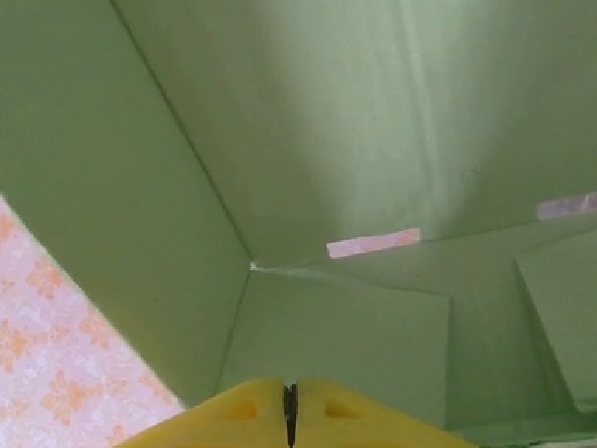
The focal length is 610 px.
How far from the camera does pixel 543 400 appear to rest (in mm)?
126

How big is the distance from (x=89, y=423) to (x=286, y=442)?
68.0 cm

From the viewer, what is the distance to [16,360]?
710mm

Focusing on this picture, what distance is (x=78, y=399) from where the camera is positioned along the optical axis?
689mm

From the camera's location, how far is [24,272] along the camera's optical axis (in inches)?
28.59

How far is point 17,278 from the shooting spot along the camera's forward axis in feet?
2.384

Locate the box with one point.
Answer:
[414, 45]

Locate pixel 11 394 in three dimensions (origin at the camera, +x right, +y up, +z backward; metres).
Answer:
(-0.329, -0.194, -0.705)

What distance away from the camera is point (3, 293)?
0.727 metres

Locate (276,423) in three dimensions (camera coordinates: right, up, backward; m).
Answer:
(-0.003, -0.025, -0.077)

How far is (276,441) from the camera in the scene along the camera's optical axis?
0.073 m

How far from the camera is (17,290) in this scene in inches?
28.50
